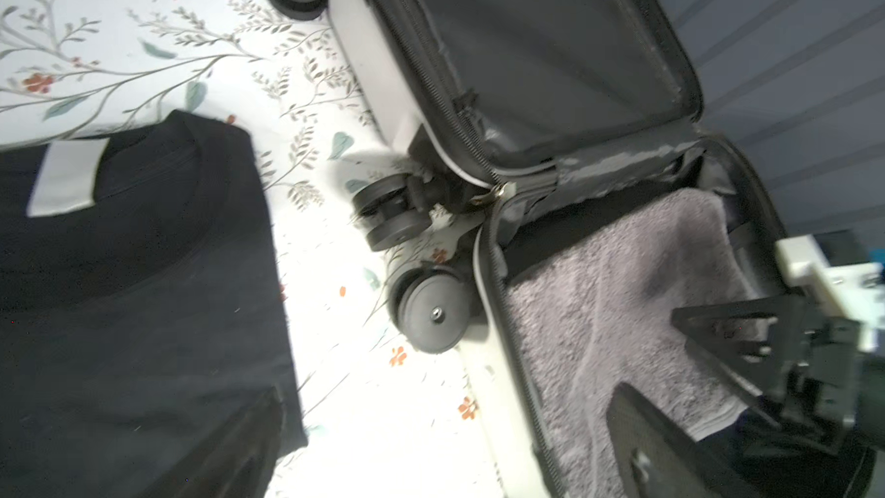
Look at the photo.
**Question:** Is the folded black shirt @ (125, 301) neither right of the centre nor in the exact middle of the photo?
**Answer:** Yes.

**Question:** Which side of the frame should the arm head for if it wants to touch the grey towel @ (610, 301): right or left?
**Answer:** Right.

